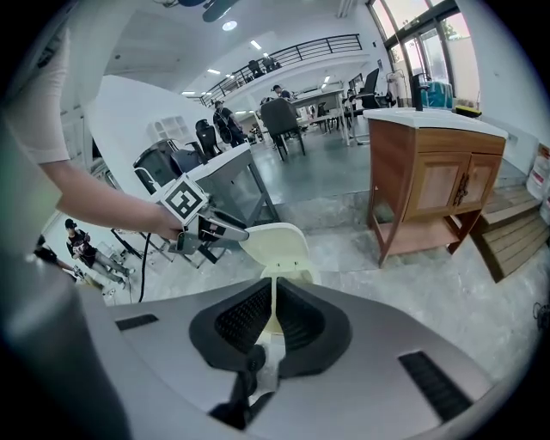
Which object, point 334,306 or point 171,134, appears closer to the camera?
point 334,306

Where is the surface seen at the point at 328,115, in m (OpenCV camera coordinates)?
(0.736, -1.429, 1.482)

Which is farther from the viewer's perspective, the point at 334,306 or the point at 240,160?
the point at 240,160

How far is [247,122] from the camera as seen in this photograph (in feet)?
15.61

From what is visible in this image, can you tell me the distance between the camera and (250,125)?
4827 mm

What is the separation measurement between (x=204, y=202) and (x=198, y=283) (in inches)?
47.22

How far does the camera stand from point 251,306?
75mm

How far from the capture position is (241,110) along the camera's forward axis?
4.59 metres

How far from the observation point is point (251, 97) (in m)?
4.19

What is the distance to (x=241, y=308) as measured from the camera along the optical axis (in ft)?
0.22

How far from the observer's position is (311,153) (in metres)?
1.66

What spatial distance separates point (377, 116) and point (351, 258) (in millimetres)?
790

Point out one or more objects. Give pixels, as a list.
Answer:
- lid (276, 250)
- wooden cabinet (430, 171)

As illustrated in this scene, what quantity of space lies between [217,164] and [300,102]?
64.83 inches

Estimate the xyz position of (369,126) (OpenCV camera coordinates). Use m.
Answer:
(0.459, -0.444, 0.479)

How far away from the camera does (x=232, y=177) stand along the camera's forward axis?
1.912 feet

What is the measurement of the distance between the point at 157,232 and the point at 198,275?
1.17 m
